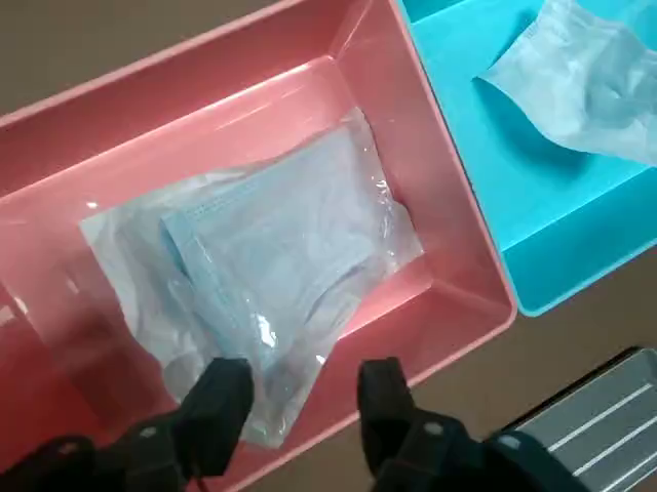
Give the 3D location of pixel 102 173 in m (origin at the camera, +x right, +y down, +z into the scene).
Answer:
(-0.169, -0.057, 0.291)

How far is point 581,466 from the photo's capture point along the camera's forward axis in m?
0.421

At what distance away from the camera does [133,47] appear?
287mm

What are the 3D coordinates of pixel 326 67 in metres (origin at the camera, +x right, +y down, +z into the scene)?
(-0.004, -0.147, 0.318)

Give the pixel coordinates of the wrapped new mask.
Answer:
(278,277)

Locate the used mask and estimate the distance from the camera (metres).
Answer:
(586, 81), 0.363 metres

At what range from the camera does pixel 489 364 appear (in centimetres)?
38.5

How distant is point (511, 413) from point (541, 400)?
0.036 m

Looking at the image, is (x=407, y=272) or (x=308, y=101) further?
(x=407, y=272)

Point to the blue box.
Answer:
[463,134]

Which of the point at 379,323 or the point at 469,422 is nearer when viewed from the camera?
the point at 379,323

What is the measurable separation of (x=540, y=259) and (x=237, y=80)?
28.1cm

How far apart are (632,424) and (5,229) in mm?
618

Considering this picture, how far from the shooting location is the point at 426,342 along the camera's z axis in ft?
0.944

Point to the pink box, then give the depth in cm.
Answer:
(155, 113), 26.9 cm

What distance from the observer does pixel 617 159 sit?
1.284 ft

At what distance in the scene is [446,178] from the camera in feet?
0.863

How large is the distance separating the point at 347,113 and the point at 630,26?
0.978 ft

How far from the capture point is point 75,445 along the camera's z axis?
0.302 feet

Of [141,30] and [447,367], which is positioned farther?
[447,367]

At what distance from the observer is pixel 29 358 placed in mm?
274
